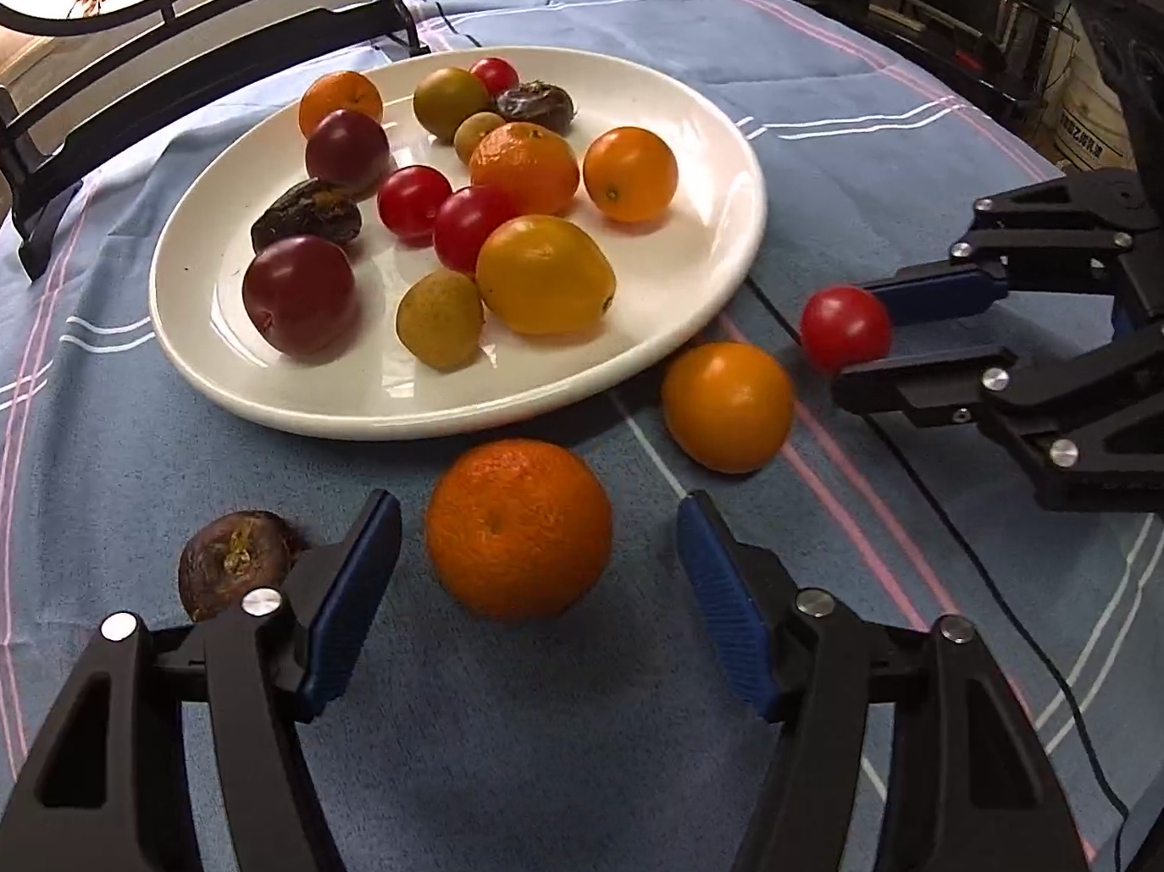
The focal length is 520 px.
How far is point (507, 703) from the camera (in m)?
0.11
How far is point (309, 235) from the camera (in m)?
0.16
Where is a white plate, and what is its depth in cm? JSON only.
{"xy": [679, 269], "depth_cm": 17.8}
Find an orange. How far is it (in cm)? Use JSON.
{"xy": [518, 517], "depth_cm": 10.7}
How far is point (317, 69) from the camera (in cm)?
37.4
